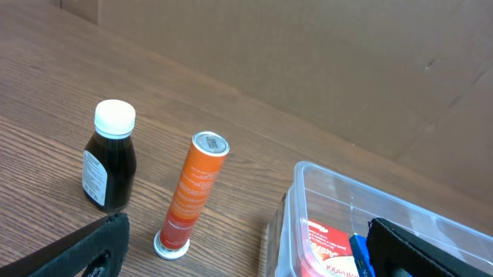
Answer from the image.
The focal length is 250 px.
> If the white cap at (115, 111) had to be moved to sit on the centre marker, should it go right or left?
right
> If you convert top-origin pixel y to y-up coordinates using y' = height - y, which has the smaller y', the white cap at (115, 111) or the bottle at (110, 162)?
the bottle
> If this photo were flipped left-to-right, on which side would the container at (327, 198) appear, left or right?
left
